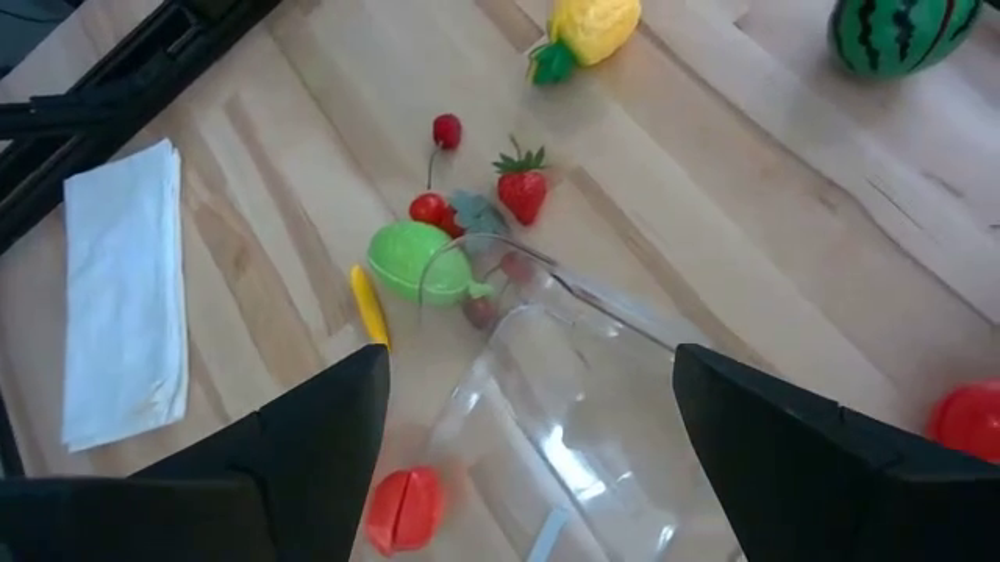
In the image, which direction should the red toy fruit at (403,514) be nudged to increase its distance from the striped green fruit at (891,36), left or right?
left
Suppose the photo is turned upside down. Does the red toy fruit at (403,514) end up nearer the bottom than the striped green fruit at (891,36)?
no
Making a two-panel strip of the striped green fruit at (891,36) and the red toy fruit at (403,514) arranged as they are in the photo, which panel goes on the left, the red toy fruit at (403,514) or the striped green fruit at (891,36)?
the red toy fruit
